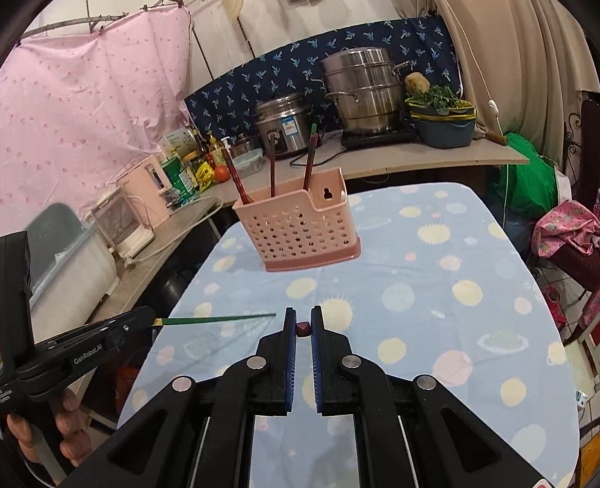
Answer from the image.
<question>From this vantage point, how far off is the holder at [299, 232]?
A: 16 inches B: 36 inches C: 55 inches D: 24 inches</question>
<answer>A</answer>
<question>From this vantage point, how far off is pixel [439, 264]?
A: 5 inches B: 8 inches C: 22 inches D: 13 inches</question>
<answer>D</answer>
<question>From this vantage point, how far off is pixel [365, 113]?
A: 57 inches B: 40 inches C: 82 inches D: 28 inches</question>
<answer>D</answer>
